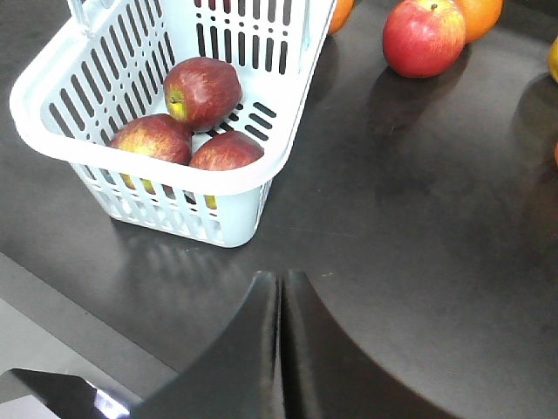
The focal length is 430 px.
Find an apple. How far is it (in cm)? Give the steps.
Location: (423, 37)
Endpoints: (383, 38), (465, 38)
Apparent size = 465 − 383 = 82 px
Physical size ≈ 8.5 cm
Depth = focal length × physical size / apparent size = 430 × 8.5 / 82 = 44.6 cm
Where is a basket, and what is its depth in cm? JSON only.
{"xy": [96, 78], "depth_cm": 36.7}
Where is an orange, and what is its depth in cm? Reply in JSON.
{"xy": [477, 21], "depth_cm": 50.4}
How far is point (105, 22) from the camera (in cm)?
36.4
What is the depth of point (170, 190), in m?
0.329
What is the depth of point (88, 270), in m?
0.382
